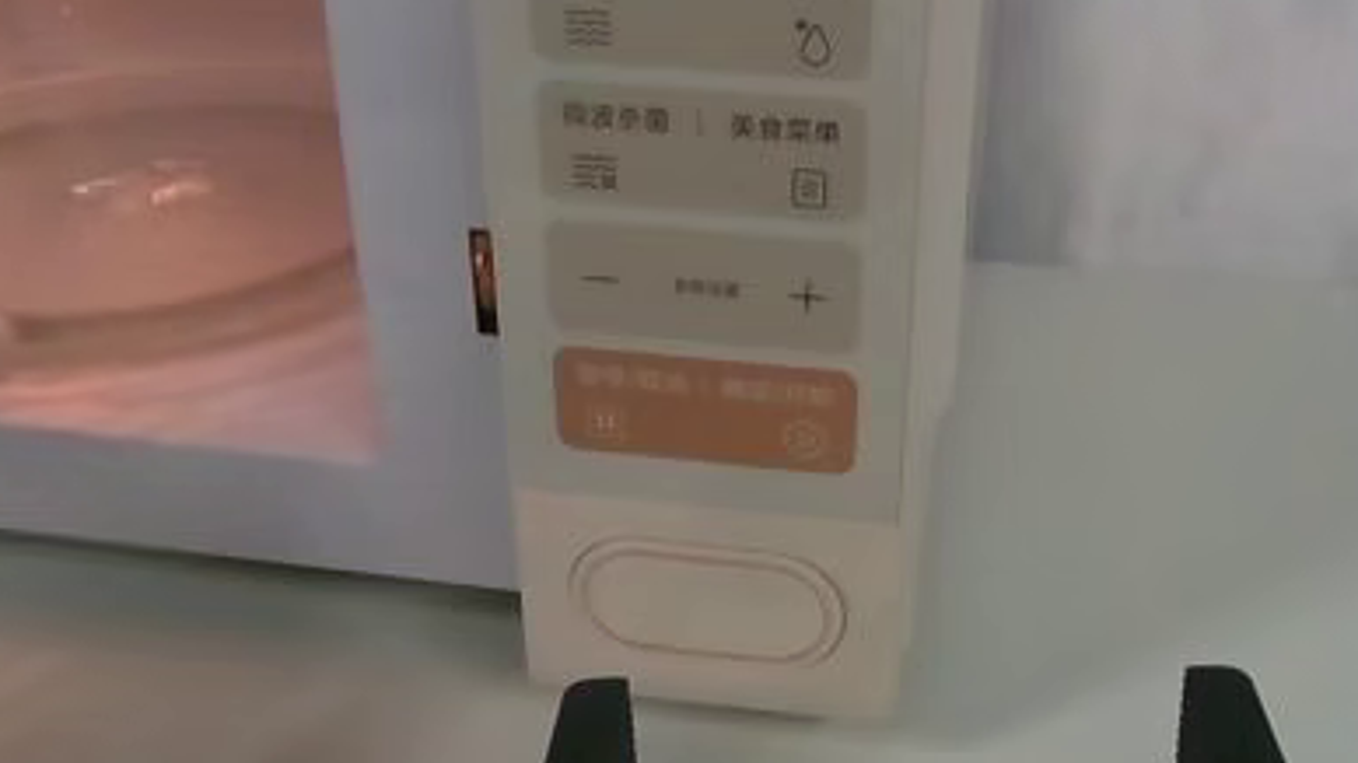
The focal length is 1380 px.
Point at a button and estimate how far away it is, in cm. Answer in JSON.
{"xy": [698, 600], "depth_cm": 28.3}
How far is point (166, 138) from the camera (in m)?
0.453
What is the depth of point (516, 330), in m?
0.262
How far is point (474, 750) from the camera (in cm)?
29.9
